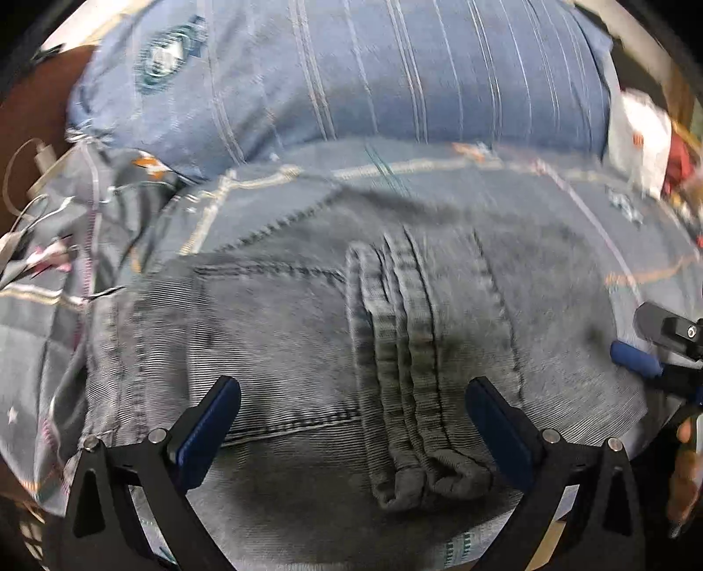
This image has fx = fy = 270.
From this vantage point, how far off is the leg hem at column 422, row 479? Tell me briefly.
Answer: Maybe 3.7 inches.
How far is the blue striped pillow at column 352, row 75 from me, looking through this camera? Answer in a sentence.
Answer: I'd estimate 11.7 inches.
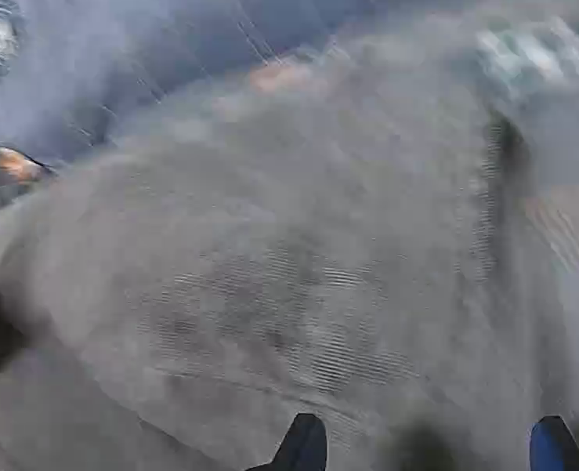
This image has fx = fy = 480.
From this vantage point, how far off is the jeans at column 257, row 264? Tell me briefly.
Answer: Maybe 8.1 inches.
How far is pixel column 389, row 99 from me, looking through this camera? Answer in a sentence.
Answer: I'd estimate 9.4 inches.
